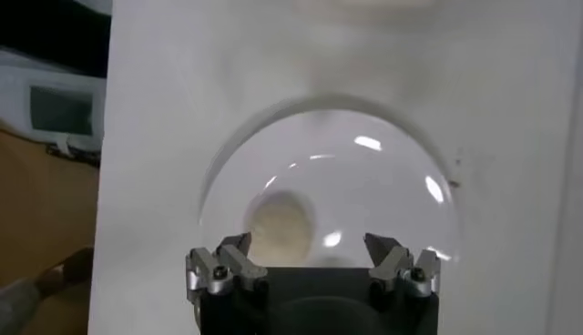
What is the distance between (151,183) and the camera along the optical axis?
13.45 inches

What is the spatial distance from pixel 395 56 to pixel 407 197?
0.167 metres

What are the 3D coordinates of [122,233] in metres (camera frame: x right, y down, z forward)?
(-0.200, 0.075, 0.343)

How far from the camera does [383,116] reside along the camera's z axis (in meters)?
0.351

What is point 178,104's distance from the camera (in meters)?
0.339

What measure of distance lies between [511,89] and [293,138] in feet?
0.897

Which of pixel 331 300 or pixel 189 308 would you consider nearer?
pixel 331 300

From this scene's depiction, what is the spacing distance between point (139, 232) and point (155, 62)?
19.6 centimetres

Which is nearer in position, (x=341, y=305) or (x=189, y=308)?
(x=341, y=305)

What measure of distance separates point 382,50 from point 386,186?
16.0 centimetres

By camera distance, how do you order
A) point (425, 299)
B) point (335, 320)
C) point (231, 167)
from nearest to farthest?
point (335, 320) < point (425, 299) < point (231, 167)

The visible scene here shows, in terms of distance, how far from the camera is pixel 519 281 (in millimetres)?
373

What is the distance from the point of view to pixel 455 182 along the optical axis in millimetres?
358

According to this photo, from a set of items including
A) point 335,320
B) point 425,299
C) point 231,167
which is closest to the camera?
point 335,320

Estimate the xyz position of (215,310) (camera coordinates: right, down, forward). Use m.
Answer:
(-0.036, 0.064, 0.133)

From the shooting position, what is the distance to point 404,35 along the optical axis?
350 mm

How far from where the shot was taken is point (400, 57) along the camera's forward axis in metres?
0.351

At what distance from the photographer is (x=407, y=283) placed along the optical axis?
0.151m

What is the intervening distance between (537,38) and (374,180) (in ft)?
0.870

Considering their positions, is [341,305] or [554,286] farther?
[554,286]

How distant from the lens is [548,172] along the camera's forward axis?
1.207 feet

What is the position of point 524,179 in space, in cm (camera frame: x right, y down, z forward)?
(28.5, 1.4, 36.7)

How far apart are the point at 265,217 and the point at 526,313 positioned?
35.4 cm
